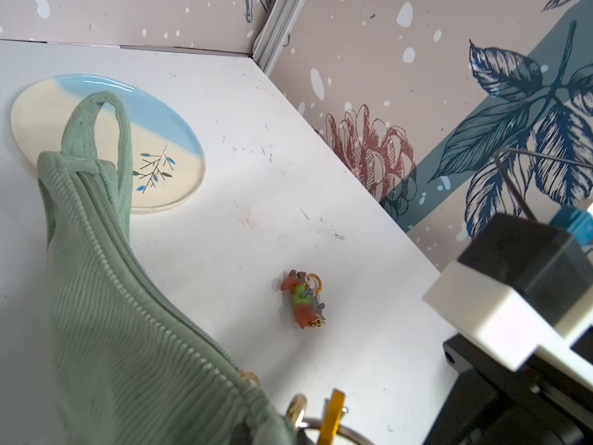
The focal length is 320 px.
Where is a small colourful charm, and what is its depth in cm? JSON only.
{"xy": [297, 284], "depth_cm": 39.8}
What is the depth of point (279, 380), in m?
0.334
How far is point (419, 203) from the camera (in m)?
0.682
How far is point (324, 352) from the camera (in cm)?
38.3
